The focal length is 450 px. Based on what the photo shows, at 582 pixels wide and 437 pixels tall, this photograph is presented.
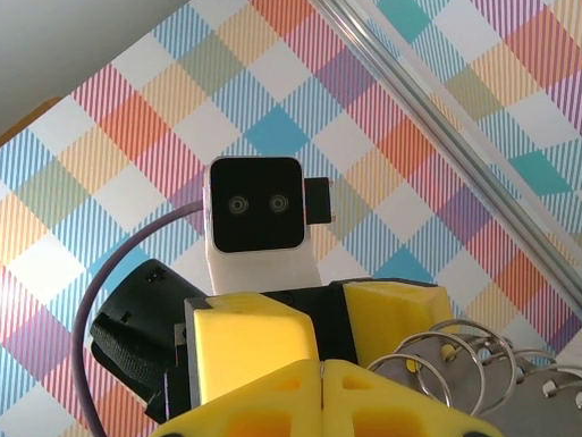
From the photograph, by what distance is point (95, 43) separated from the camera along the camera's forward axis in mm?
2560

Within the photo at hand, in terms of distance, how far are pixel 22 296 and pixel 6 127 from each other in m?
2.324

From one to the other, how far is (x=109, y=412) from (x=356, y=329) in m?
0.724

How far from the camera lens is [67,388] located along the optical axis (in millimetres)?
745

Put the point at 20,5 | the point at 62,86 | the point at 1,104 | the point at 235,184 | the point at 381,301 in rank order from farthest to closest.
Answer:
the point at 62,86 > the point at 1,104 > the point at 20,5 > the point at 235,184 > the point at 381,301

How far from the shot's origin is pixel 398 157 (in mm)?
837

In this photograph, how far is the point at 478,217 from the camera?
2.795 feet

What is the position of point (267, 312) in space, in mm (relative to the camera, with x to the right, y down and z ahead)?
(-6, 25, 118)

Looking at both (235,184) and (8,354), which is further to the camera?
(8,354)

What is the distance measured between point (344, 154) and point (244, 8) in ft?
1.059

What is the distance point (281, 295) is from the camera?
0.188m

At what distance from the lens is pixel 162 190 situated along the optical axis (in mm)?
781

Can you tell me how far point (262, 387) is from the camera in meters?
0.078

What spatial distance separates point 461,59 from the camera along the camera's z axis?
673 mm

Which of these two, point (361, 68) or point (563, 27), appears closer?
point (563, 27)

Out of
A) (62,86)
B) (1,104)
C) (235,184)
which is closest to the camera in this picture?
(235,184)

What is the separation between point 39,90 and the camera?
8.397 ft

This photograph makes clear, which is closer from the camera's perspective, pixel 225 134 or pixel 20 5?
pixel 225 134

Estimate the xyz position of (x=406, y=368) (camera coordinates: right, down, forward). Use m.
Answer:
(0.034, 0.044, 0.129)

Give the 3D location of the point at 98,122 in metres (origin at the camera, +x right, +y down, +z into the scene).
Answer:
(-0.327, -0.164, 0.773)

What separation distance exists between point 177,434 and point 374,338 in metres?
0.100

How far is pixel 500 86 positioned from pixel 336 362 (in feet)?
2.222

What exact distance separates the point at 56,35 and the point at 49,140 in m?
1.919
